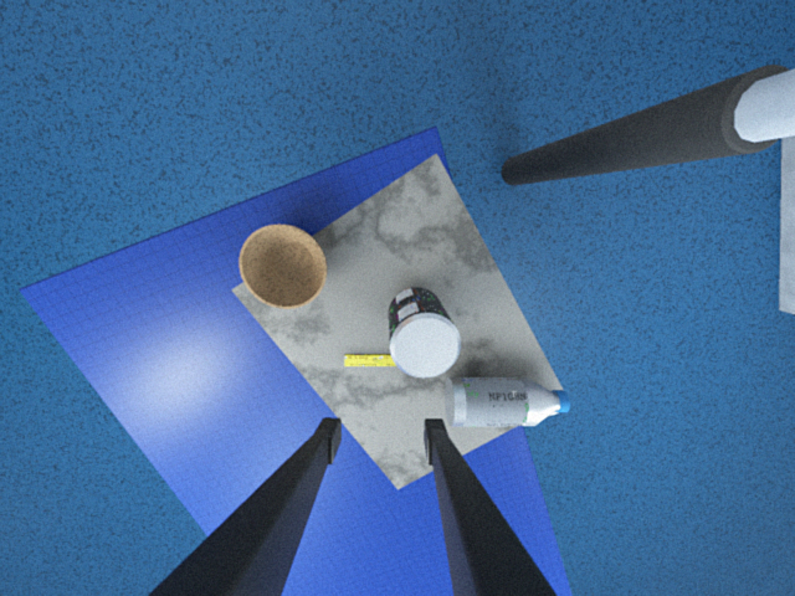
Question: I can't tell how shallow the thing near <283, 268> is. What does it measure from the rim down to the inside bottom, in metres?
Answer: 0.042

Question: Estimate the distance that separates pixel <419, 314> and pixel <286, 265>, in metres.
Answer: 0.190

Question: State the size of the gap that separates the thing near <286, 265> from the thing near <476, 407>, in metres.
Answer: 0.211

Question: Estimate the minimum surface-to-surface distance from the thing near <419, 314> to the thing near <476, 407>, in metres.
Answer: 0.063

